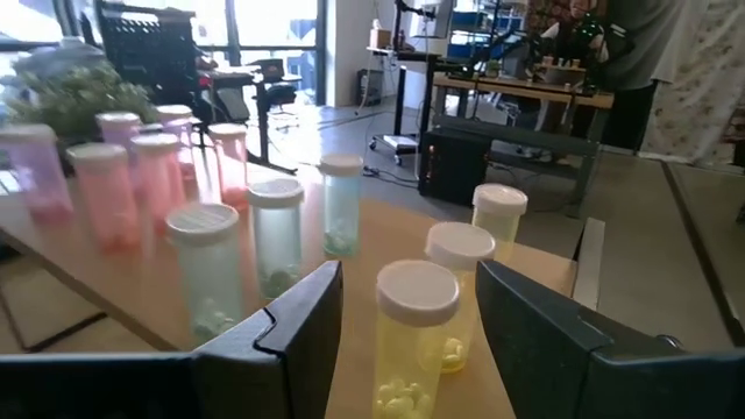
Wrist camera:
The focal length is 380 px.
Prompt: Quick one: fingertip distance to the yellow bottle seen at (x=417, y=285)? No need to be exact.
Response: 9 millimeters

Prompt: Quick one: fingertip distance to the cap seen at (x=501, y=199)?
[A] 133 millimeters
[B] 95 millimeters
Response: [B] 95 millimeters

